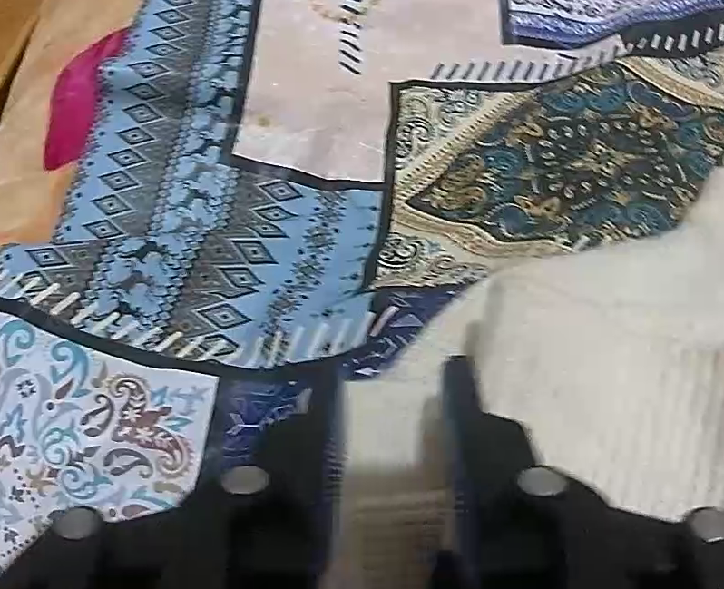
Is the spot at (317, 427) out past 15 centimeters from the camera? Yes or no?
No.
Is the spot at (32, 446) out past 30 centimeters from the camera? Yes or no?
No.
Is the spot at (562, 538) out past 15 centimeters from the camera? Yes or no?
No.
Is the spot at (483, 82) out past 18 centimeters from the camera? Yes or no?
Yes.
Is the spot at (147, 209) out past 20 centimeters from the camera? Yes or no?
Yes.
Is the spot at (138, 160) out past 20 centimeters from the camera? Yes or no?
Yes.
